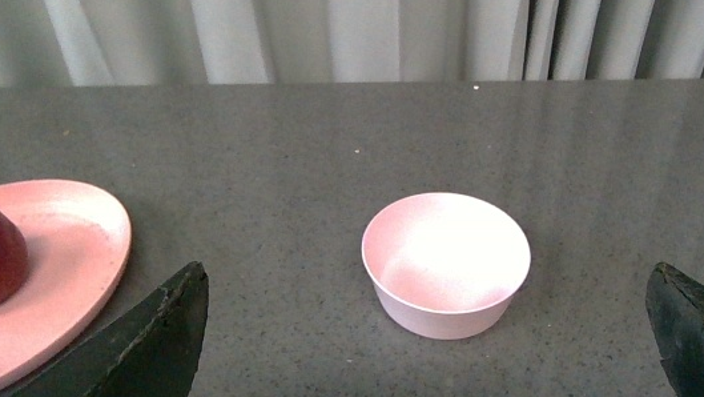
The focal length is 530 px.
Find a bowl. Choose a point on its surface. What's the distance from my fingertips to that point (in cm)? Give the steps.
Where the fingertips would meet: at (425, 277), depth ≈ 10.0 cm
Bowl: at (446, 259), depth ≈ 44.1 cm
Ahead = object depth - fingertip depth = 44.1 - 10.0 = 34.1 cm
Right of the fingertips ≈ 4.4 cm
Down from the fingertips ≈ 6.1 cm
Distance = √(ahead² + right² + down²) = √(34.1² + 4.4² + 6.1²) = 34.9 cm
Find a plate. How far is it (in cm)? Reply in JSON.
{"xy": [73, 225], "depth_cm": 47.5}
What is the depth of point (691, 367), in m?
0.087
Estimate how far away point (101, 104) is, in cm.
70.4
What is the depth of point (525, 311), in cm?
39.5
